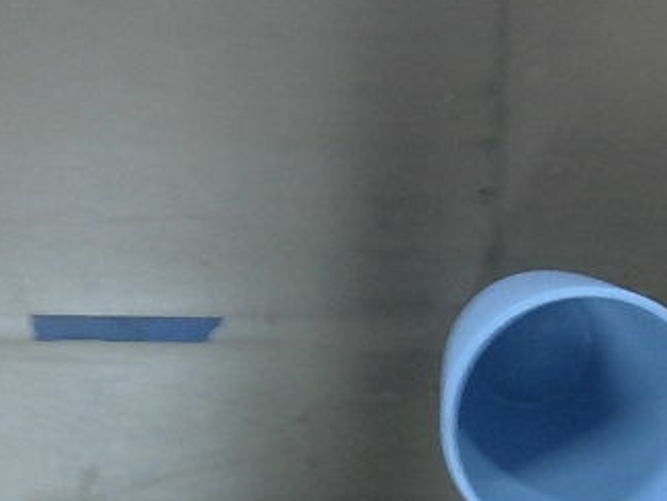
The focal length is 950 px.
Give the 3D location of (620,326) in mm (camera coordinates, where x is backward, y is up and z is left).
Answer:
(-322, -26, -100)

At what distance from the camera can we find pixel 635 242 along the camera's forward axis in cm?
35.4

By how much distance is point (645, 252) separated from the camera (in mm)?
354

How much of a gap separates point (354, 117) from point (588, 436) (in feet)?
0.474

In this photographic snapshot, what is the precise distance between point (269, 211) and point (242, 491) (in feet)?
0.371

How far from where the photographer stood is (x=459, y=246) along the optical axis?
1.176 feet

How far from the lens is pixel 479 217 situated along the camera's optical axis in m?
0.357

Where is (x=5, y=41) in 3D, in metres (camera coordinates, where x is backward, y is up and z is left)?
(-0.359, 0.075, 0.119)

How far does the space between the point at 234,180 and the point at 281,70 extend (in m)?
0.044

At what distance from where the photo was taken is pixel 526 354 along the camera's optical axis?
0.358m

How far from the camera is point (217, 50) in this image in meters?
0.355

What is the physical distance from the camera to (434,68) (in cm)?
35.1

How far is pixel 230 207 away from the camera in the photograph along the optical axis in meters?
0.362

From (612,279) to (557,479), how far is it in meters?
0.086

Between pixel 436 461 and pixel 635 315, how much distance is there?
0.375ft

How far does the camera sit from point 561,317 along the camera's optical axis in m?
0.355

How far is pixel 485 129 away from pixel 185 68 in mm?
112

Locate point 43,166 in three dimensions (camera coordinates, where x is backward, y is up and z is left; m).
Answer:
(-0.365, 0.031, 0.108)
